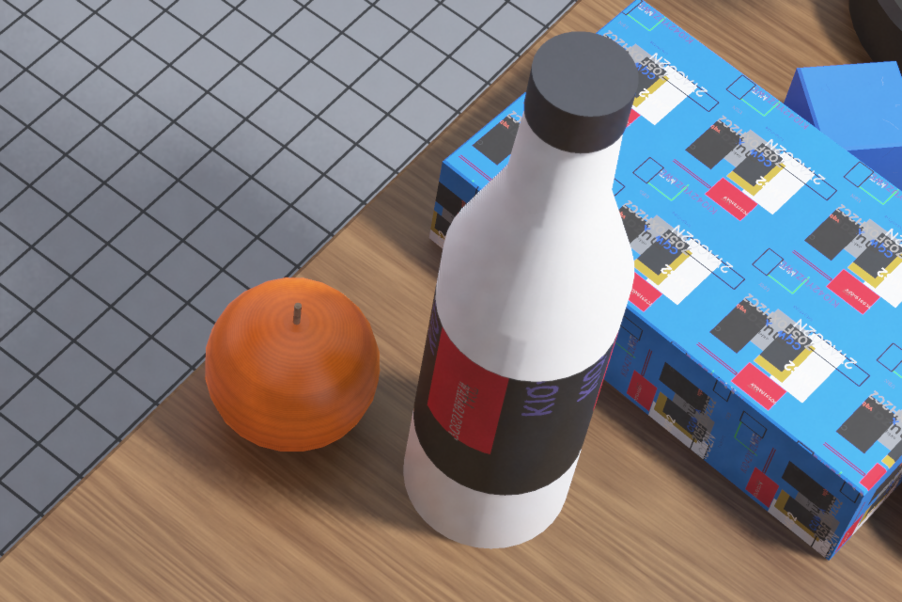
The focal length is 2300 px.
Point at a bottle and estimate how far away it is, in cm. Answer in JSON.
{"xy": [527, 308], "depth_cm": 69.3}
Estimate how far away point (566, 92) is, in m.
0.634
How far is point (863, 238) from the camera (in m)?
0.843
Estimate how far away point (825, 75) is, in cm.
89.6
